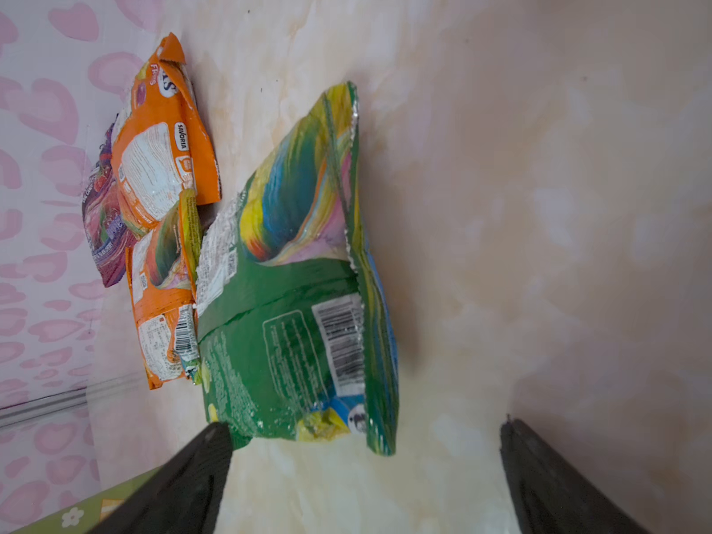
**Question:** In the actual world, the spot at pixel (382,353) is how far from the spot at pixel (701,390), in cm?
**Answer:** 8.4 centimeters

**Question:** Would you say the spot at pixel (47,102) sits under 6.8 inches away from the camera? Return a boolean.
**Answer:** false

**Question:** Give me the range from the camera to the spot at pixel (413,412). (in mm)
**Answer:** 126 millimeters

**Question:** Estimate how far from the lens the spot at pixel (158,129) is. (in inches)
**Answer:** 9.0 inches

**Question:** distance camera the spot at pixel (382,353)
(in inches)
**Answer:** 4.3 inches

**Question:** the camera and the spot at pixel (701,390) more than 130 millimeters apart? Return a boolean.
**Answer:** false

